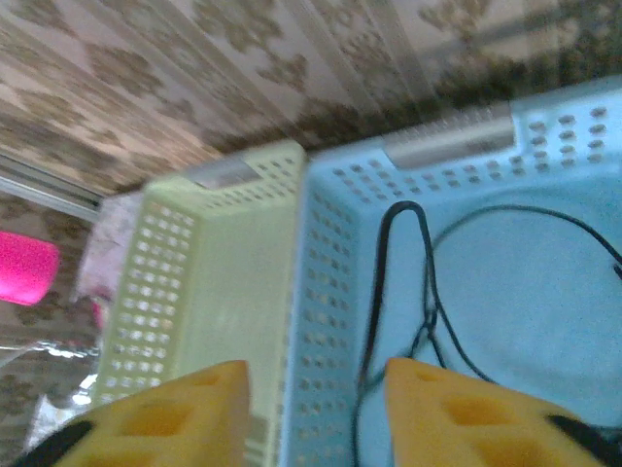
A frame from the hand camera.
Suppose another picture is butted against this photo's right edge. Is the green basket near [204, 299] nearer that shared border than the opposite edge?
No
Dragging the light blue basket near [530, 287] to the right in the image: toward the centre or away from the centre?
Away from the centre
